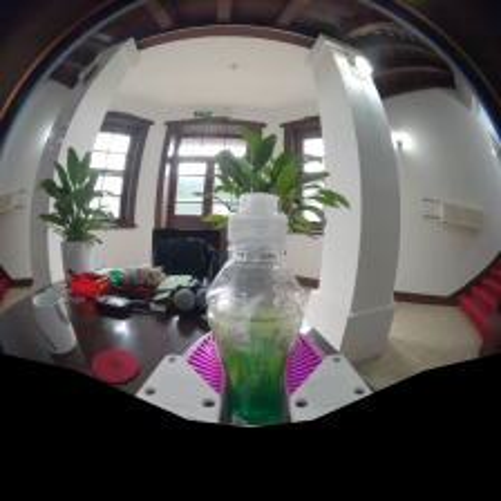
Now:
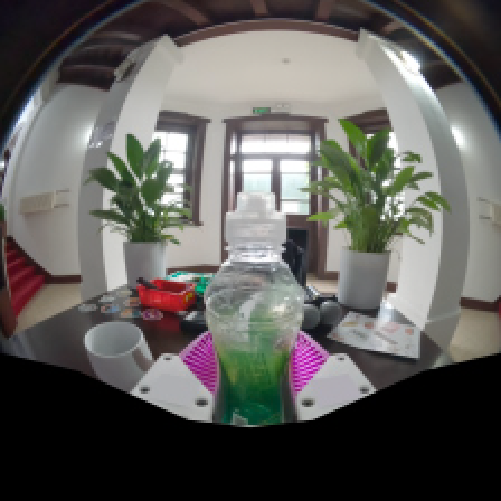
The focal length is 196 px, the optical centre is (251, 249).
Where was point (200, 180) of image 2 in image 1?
[136, 182]
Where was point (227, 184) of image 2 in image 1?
[161, 186]
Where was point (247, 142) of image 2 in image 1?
[185, 144]
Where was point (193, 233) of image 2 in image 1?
[128, 235]
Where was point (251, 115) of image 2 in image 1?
[192, 118]
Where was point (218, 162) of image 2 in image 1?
[155, 164]
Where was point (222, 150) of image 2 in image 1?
[160, 153]
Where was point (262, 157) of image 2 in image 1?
[198, 160]
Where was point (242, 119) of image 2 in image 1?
[183, 122]
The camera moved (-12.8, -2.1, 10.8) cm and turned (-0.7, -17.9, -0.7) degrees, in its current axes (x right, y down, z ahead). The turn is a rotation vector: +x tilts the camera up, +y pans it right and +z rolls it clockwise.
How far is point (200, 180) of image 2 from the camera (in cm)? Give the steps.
In image 1: (136, 182)
Lens distortion: too large to triangulate
Depth: about 330.3 cm
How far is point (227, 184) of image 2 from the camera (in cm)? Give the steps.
In image 1: (161, 186)
Lens distortion: too large to triangulate
Depth: about 329.9 cm
